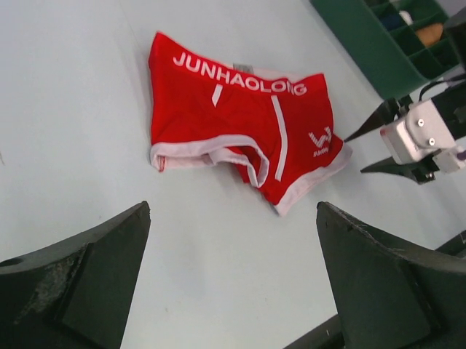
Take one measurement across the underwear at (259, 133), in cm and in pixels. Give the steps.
Physical size ~ 30.2 cm
Opposite edges: (154, 106), (349, 156)
Size in pixels = sqrt((349 - 154)**2 + (156 - 106)**2) = 201 px
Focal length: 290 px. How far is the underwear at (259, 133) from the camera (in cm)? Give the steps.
Depth = focal length * physical size / size in pixels = 290 * 30.2 / 201 = 43.6 cm
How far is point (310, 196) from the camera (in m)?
0.421
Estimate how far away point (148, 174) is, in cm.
35.0
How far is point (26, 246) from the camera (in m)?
0.283
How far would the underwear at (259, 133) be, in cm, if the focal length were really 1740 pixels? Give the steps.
Depth = focal length * physical size / size in pixels = 1740 * 30.2 / 201 = 261.4 cm
